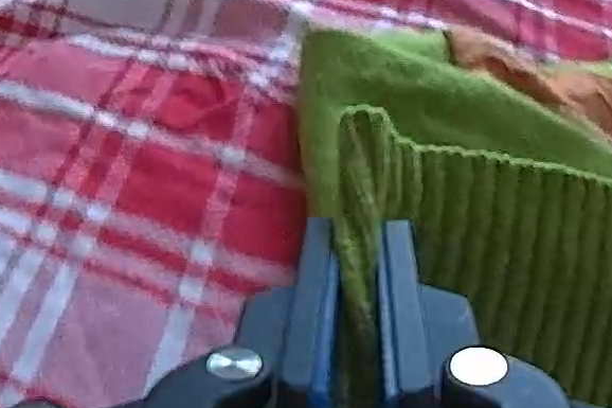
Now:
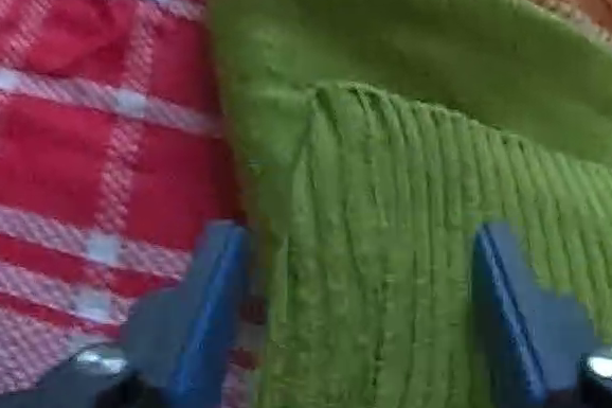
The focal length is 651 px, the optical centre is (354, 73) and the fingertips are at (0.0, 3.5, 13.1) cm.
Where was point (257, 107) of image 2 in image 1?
[328, 167]
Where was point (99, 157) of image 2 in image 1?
[206, 190]
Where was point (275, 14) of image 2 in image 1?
[345, 101]
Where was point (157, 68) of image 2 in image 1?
[255, 133]
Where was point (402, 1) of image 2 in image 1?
[441, 98]
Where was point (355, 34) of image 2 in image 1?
[403, 119]
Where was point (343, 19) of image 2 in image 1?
[395, 108]
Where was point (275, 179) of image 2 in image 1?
[338, 212]
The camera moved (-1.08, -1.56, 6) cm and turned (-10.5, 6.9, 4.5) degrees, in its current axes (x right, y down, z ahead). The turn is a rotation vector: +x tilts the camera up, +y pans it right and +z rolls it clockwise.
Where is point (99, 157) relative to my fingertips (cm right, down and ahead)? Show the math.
Same point in image 1: (206, 190)
Lens distortion: noticeable, but triangulation still works here
Without the rotation = (206, 190) rotated by (10.5, -6.9, -4.5) degrees = (129, 86)
Disparity in y = 86 - 157 = -71 px
Pixels from centre = 86 - 73 = 13 px
Depth = (focal length · move down - pixels from centre · move ahead) / disparity = (651 · (-1.56) - 13 · 6) / (-71) = (-1015.56 - 78) / (-71) = -1093.56 / (-71) = 15.4 cm
Right of the camera ≈ -6.5 cm
Down from the camera ≈ 2.1 cm
From the fingertips = (right, down, depth) - fingertips = (-6.5, 2.1, 15.4) - (0.0, 3.5, 13.1) = (-6.5, -1.4, 2.3) cm
Between the fingers? no
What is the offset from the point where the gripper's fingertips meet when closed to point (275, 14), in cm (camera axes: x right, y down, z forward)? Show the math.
Same point in image 1: (345, 101)
Lens distortion: small
Without the rotation = (345, 101) rotated by (10.5, -6.9, -4.5) degrees = (263, -15)
Disparity in y = -15 - 14 = -29 px
Pixels from centre = -15 - 73 = -88 px
Depth = (focal length · move down - pixels from centre · move ahead) / disparity = (651 · (-1.56) - (-88) · 6) / (-29) = (-1015.56 - (-528)) / (-29) = -487.56 / (-29) = 16.8 cm
Right of the camera = (x - centre x) · depth / focal length = (275 - 354) · 16.8 / 651 = -2.0 cm
Down from the camera = (y - centre y) · depth / focal length = (14 - 73) · 16.8 / 651 = -1.5 cm
From the fingertips = (right, down, depth) - fingertips = (-2.0, -1.5, 16.8) - (0.0, 3.5, 13.1) = (-2.0, -5.0, 3.7) cm
Between the fingers? no
